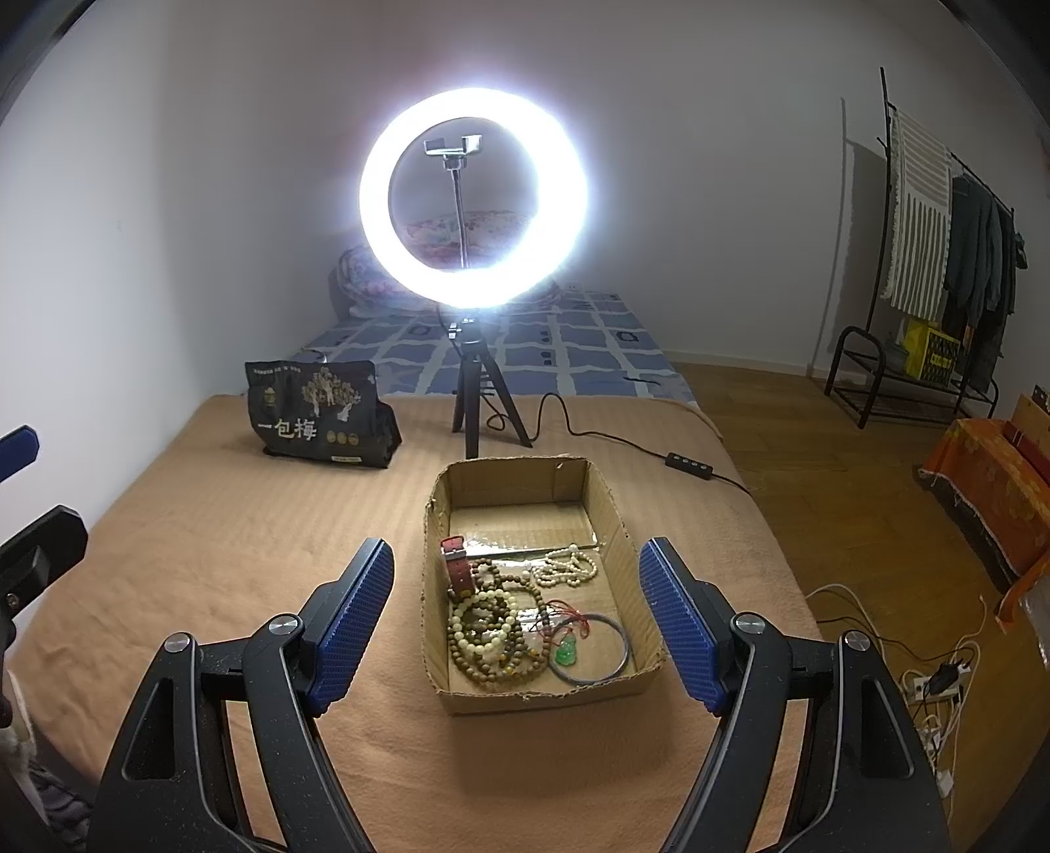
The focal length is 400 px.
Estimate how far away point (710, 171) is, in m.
1.286
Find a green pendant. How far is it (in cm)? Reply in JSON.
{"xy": [566, 649], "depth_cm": 30.2}
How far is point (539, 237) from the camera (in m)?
0.389
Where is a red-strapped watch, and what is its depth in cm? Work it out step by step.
Location: (453, 552)
Opposite edges: (450, 536), (465, 597)
Size in pixels = √((465 - 450)² + (597 - 536)²) = 63 px
Actual size ≈ 5.4 cm
Depth = focal length · actual size / size in pixels = 400 · 5.4 / 63 = 34.3 cm
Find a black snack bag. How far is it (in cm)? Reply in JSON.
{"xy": [326, 413], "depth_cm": 51.2}
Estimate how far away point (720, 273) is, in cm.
154.1
